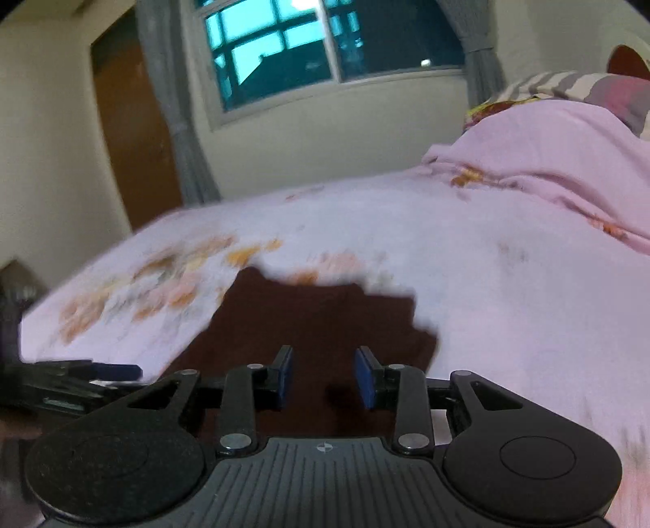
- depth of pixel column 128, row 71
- 158 centimetres
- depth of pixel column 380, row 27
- 125 centimetres
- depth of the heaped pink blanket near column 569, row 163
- 33 centimetres
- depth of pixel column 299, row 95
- 153 centimetres
